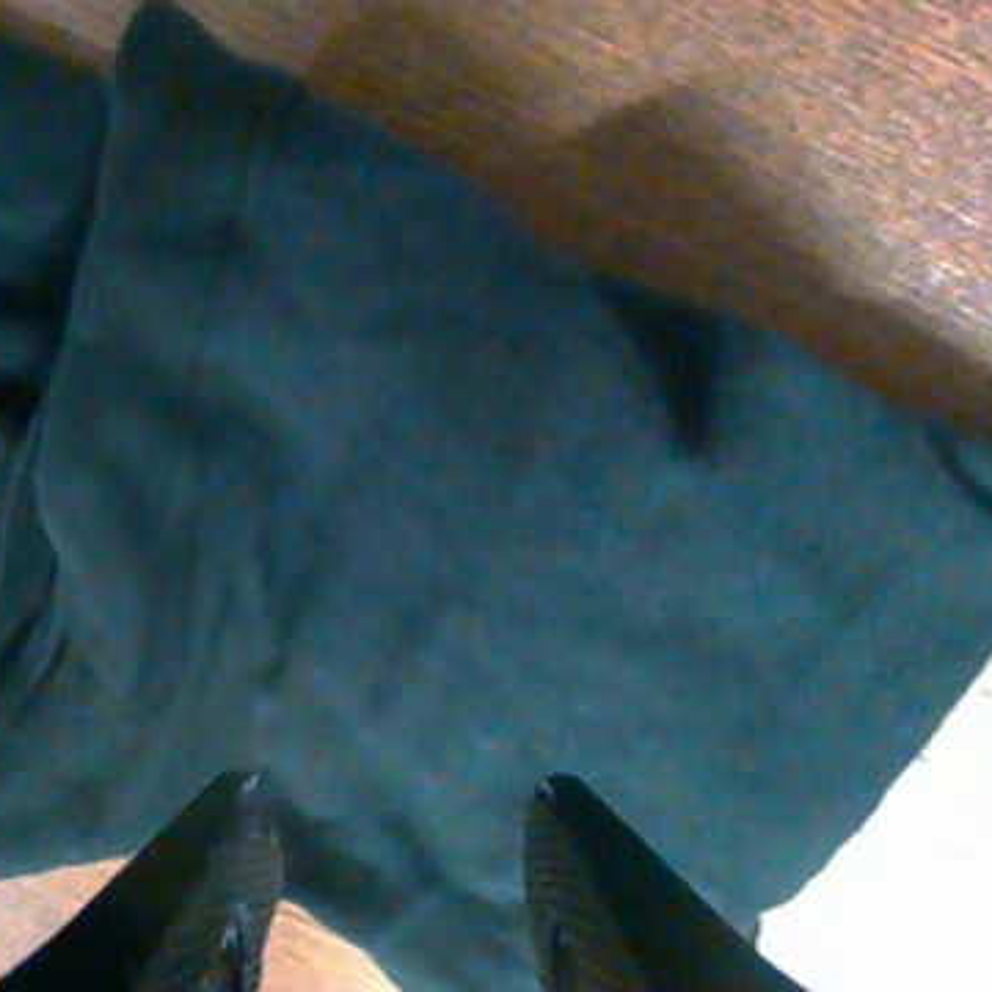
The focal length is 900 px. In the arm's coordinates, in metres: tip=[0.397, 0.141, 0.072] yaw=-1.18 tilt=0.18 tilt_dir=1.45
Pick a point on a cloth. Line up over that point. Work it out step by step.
Cloth: pixel (50, 362)
Spot straight below the gripper: (460, 547)
Offset right in the image: about -0.079 m
Offset up in the image: about 0.031 m
Image right, in the arm's axes = (cos(yaw), sin(yaw)) = (cos(-1.18), sin(-1.18)) = (0.381, -0.925)
Image up, in the arm's axes = (-sin(yaw), cos(yaw)) = (0.925, 0.381)
Move = offset right * image right + offset up * image up = -0.079 * (0.381, -0.925) + 0.031 * (0.925, 0.381) = (-0.001, 0.085) m
Goal = tip + move = (0.397, 0.141) + (-0.001, 0.085) = (0.396, 0.226) m
Distance to move = sqrt((-0.001)^2 + 0.085^2) = 0.085 m
Lined up before the move (within 0.02 m)? 0.085 >= 0.02, so no
